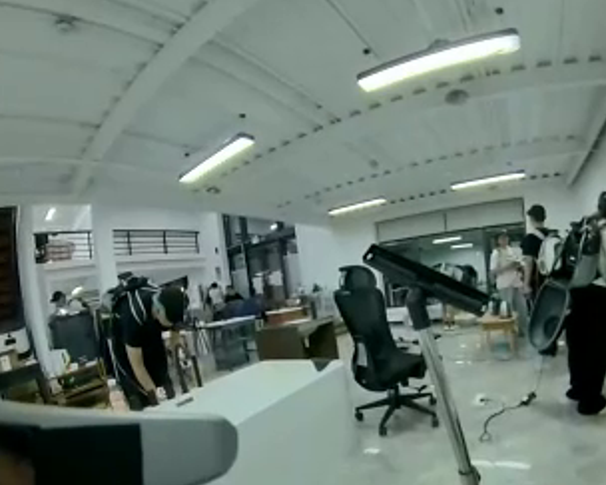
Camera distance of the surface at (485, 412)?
1.59 m
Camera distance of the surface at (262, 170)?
4.39 m
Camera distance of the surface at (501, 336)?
3.40 m
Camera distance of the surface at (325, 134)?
3.71 m
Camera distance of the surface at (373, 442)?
1.58 m
